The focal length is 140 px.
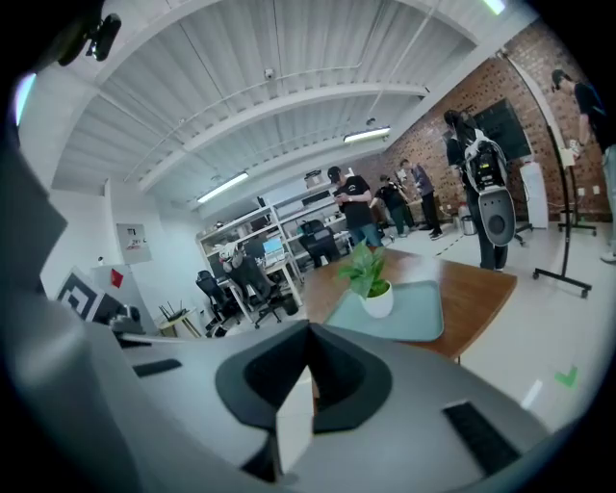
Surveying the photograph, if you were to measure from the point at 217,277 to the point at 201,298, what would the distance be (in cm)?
57.9

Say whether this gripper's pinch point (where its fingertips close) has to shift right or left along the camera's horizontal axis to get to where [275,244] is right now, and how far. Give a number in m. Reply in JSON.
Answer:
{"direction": "left", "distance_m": 0.550}

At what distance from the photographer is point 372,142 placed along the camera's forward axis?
351.2cm

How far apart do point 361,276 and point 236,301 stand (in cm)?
302.4

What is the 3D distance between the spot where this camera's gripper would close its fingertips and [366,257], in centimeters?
30.4

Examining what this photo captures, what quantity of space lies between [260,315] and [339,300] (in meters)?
2.144

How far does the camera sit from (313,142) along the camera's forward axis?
302.0 cm

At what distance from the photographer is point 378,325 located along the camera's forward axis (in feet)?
1.128

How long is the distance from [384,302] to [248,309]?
9.273 feet

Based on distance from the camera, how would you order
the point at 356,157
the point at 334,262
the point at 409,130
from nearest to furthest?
1. the point at 334,262
2. the point at 409,130
3. the point at 356,157

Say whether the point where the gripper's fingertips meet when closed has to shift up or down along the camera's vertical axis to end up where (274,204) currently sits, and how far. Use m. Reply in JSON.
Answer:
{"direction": "up", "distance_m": 0.917}

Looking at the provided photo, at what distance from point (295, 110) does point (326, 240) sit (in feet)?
7.045

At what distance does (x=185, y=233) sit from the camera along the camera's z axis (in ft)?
8.854

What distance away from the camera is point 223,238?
3430mm

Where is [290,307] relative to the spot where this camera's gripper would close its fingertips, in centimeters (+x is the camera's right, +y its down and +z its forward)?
(-24.3, 82.6, 184.6)

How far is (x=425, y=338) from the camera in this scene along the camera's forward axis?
231 mm

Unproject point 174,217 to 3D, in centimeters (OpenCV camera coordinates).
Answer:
(-292.0, -62.4, 249.8)

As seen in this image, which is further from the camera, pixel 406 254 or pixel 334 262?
pixel 334 262

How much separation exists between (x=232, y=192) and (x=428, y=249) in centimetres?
446.8

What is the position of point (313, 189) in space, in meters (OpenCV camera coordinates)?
(0.119, -1.237, 3.063)

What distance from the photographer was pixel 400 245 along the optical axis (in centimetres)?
281.8

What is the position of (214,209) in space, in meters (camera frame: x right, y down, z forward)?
(-2.490, -0.961, 3.417)

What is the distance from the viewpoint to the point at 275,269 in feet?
6.791

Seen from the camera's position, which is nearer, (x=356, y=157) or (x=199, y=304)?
(x=199, y=304)

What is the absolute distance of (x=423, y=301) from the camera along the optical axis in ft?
1.110

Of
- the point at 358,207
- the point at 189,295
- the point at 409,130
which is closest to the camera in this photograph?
the point at 358,207
